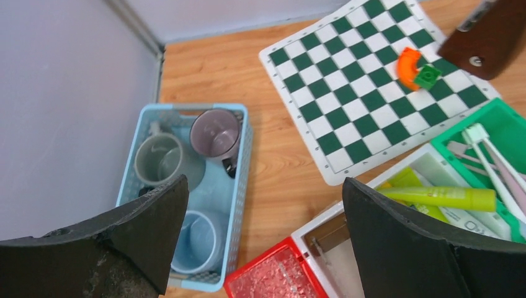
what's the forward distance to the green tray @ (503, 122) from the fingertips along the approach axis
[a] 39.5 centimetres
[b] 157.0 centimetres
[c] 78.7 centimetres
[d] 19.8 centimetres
[d]
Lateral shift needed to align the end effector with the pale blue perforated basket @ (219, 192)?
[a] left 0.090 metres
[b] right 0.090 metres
[a]
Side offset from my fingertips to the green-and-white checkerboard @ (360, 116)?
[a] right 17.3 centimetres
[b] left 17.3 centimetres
[a]
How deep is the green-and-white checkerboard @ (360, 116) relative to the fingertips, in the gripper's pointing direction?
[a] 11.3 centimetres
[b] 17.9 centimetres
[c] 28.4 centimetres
[c]
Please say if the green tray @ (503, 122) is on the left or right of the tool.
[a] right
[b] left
[a]
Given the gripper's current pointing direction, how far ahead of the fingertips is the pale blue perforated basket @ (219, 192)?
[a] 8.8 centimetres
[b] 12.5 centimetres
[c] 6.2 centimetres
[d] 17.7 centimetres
[d]
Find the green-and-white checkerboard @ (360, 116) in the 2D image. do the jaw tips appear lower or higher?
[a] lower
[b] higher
[a]
